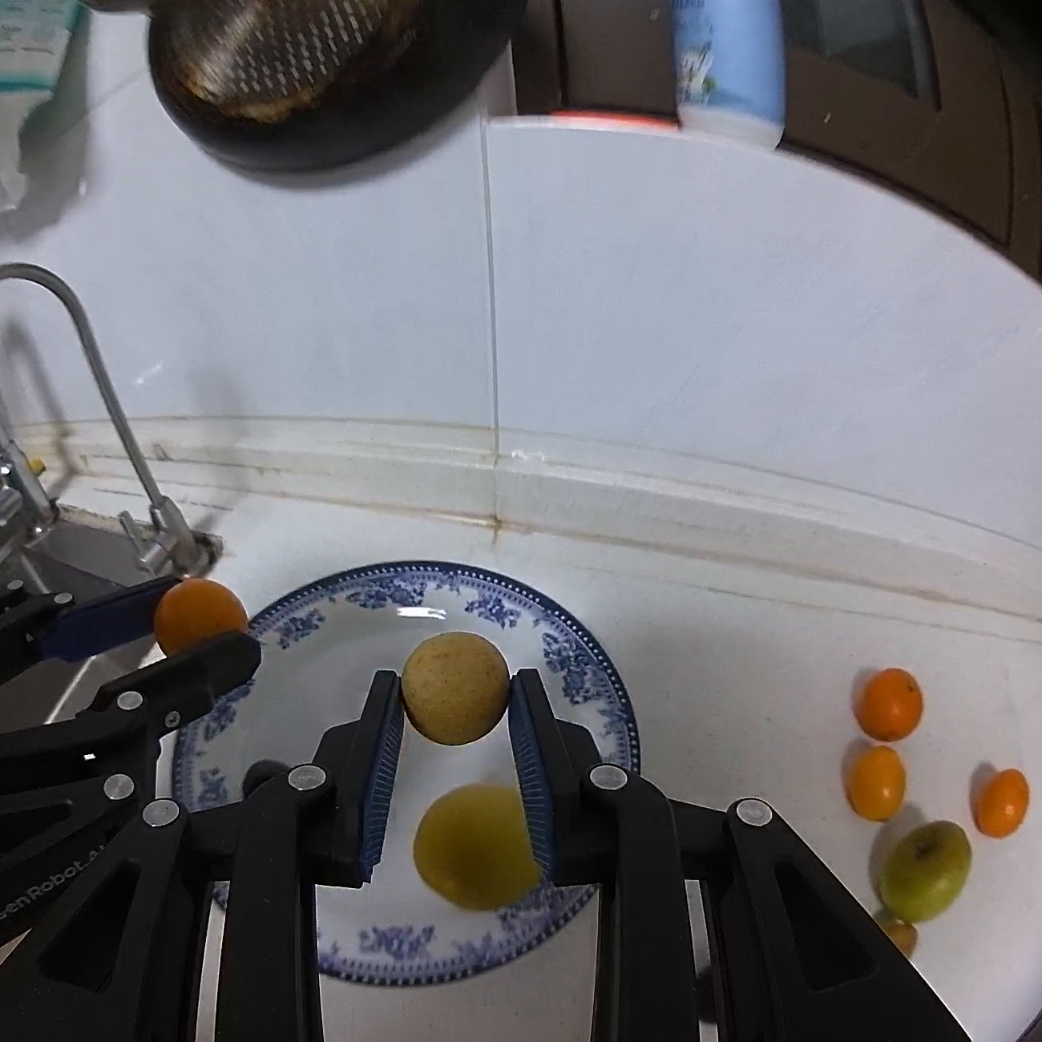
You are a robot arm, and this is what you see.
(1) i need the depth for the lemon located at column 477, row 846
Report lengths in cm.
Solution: I'd say 14.4 centimetres.
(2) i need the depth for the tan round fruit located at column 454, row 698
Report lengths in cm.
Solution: I'd say 10.6 centimetres.
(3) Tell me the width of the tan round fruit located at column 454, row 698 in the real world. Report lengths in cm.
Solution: I'd estimate 2.5 centimetres.
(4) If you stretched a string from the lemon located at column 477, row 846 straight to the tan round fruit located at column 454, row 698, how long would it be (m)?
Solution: I'd say 0.076 metres.
